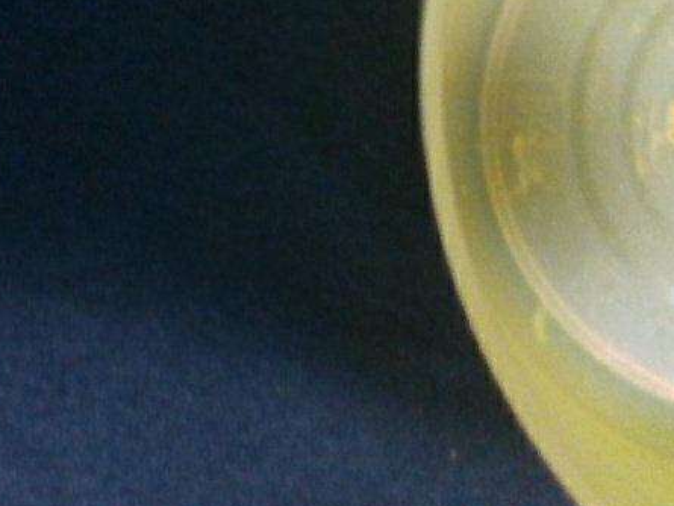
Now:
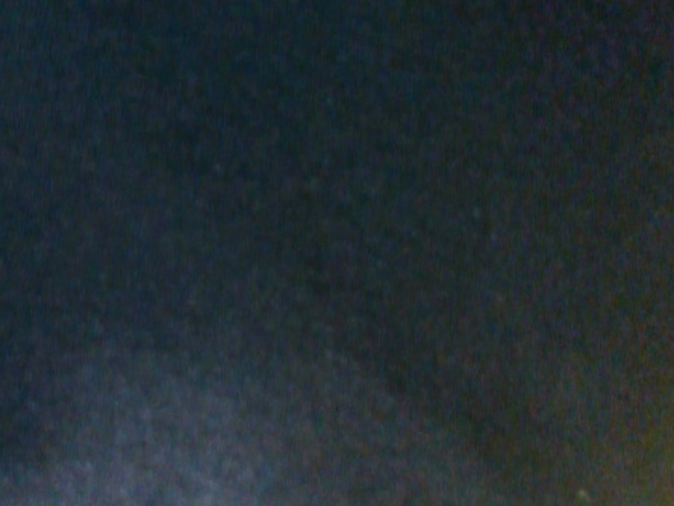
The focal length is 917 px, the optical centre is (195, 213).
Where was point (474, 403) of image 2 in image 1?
[300, 93]
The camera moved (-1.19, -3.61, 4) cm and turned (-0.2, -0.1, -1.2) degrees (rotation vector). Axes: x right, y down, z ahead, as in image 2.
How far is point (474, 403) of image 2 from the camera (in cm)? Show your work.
In image 1: (300, 93)
Lens distortion: small
Corrected for the turn = (300, 93) rotated by (0.2, 0.1, 1.2) degrees = (304, 92)
Shift in y = 92 - 403 = -311 px
Pixels from centre = 92 - 213 = -121 px
Depth = (focal length * move down - pixels from centre * move ahead) / shift = (917 * (-3.61) - (-121) * 4) / (-311) = (-3310.37 - (-484)) / (-311) = -2826.37 / (-311) = 9.1 cm
